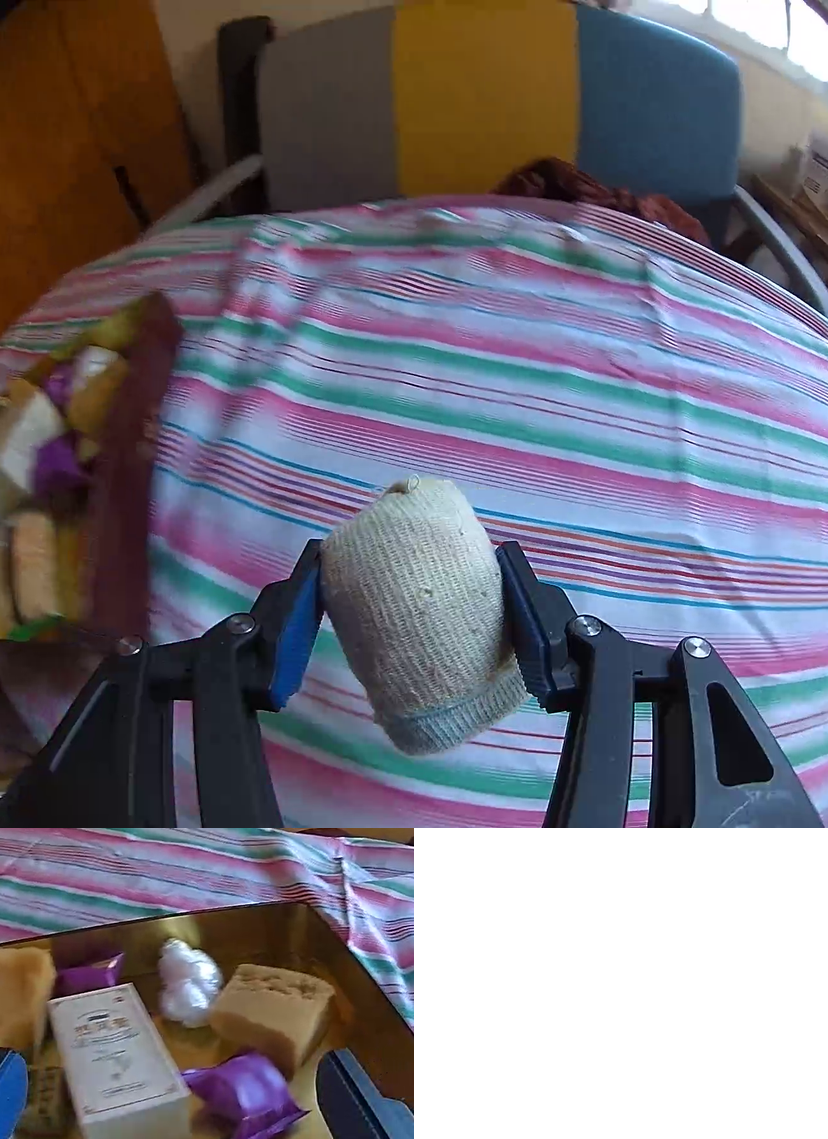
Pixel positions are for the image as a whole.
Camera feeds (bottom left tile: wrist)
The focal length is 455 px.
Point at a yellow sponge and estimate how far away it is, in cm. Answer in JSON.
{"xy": [272, 1015], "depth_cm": 26.7}
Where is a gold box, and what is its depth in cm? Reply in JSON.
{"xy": [402, 1025], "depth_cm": 24.8}
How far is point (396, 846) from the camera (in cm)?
57.3
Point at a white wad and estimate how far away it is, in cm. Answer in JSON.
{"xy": [187, 976], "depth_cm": 30.3}
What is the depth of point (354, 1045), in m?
0.29
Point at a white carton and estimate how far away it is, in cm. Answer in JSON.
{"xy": [117, 1081], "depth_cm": 20.5}
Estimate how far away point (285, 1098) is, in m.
0.23
